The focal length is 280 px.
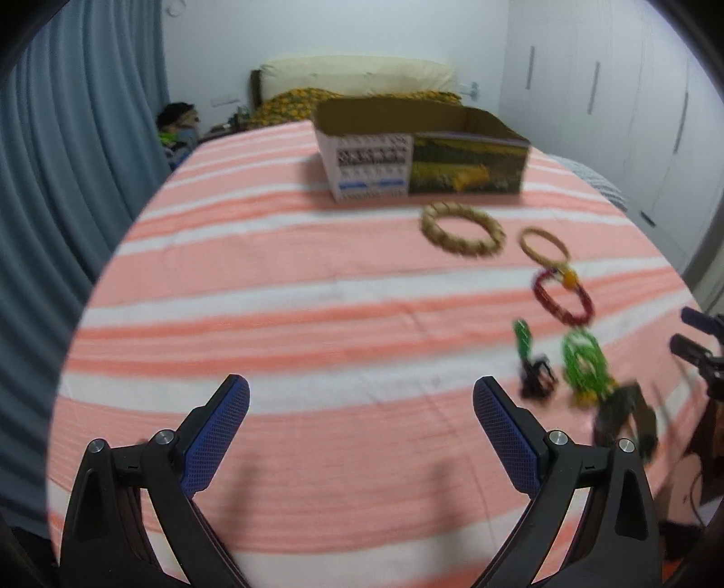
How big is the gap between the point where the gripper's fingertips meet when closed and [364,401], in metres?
0.036

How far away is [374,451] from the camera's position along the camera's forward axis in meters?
0.136

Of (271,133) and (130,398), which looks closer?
(130,398)

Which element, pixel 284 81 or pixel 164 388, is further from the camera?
pixel 284 81

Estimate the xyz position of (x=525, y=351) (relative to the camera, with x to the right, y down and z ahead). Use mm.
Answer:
(119, 38, 174)

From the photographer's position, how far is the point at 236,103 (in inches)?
70.96

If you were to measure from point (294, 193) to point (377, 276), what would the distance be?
0.579 ft

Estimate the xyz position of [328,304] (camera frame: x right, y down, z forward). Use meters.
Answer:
(-0.023, 0.004, 0.206)

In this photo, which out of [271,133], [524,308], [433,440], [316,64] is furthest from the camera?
[316,64]

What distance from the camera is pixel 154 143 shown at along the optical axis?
120.7 centimetres

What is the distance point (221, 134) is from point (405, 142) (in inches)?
87.87

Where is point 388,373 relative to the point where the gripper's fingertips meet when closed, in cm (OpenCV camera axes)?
(1.8, 1.1, 3.8)

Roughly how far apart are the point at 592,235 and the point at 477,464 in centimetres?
36.4

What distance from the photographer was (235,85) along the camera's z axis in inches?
65.44

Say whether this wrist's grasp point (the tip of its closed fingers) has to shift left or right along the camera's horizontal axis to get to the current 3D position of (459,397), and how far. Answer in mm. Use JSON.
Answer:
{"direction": "right", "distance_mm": 61}

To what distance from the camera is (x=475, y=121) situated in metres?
0.401

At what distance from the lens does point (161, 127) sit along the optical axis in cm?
147.6

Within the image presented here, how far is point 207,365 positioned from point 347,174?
235 millimetres

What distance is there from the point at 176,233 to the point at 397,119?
1.274 ft

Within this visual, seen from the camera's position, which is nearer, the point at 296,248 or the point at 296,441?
the point at 296,441

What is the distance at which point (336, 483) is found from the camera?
0.123m

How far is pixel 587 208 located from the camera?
0.345 metres

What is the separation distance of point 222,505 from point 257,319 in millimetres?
132

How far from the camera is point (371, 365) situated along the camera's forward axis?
17.3 cm

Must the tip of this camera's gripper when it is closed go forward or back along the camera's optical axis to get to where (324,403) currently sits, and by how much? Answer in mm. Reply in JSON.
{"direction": "forward", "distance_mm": 24}

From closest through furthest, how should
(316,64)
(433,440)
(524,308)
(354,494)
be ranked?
(354,494) → (433,440) → (524,308) → (316,64)

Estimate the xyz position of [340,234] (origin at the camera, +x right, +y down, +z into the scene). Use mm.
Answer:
(-19, -63, 264)
